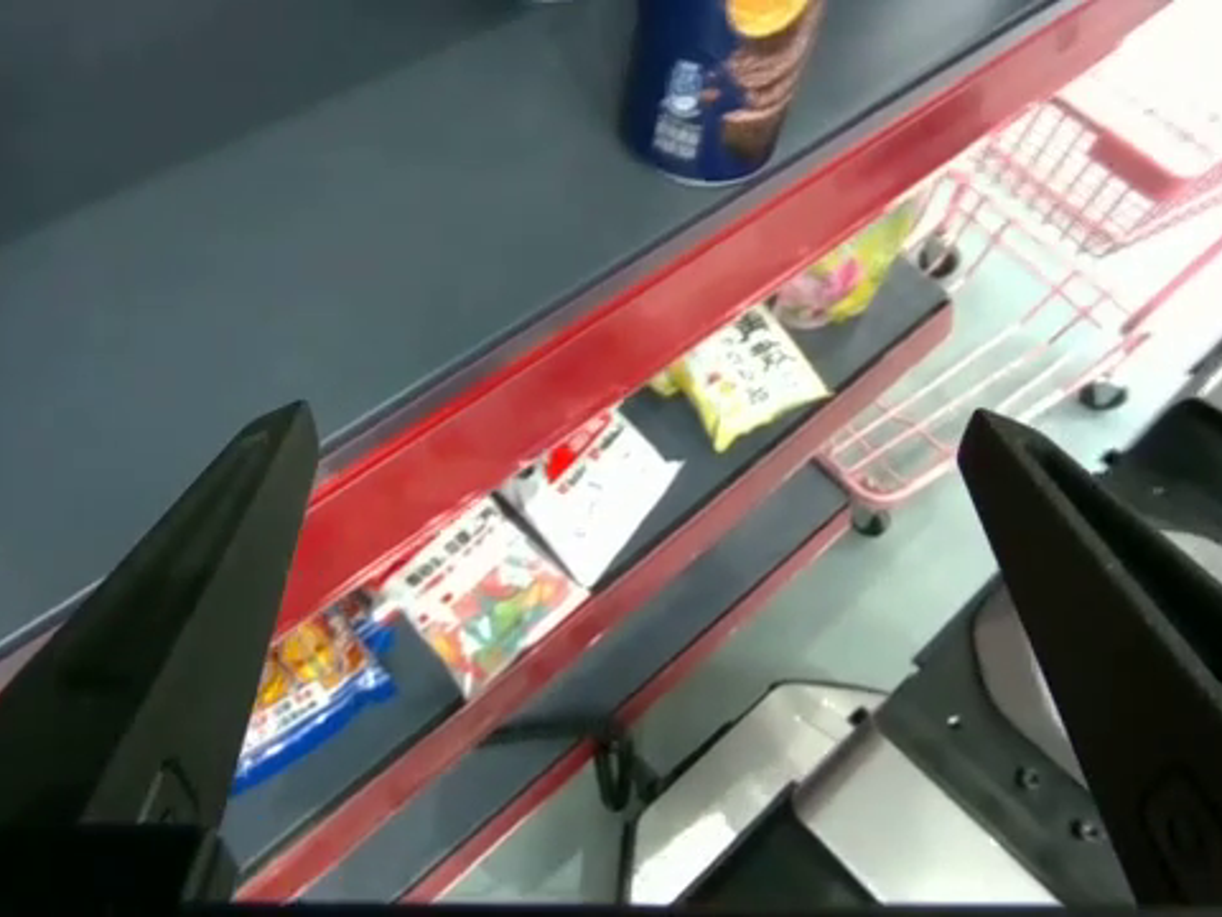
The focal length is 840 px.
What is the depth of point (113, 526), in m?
0.240
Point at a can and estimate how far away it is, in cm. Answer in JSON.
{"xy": [721, 49], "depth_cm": 27.4}
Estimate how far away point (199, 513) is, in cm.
9.8
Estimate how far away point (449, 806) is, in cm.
96.0
